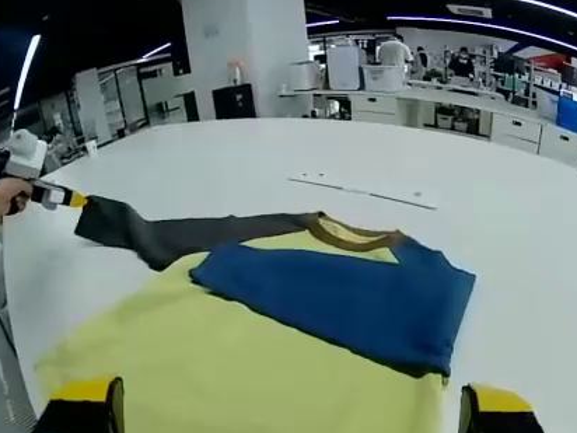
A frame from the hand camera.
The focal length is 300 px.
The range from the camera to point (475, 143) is thirty-two inches.
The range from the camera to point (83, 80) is one hundred seventy-five inches.
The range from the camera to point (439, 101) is seventy-seven inches.
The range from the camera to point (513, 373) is seven inches.
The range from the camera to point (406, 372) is eight inches.
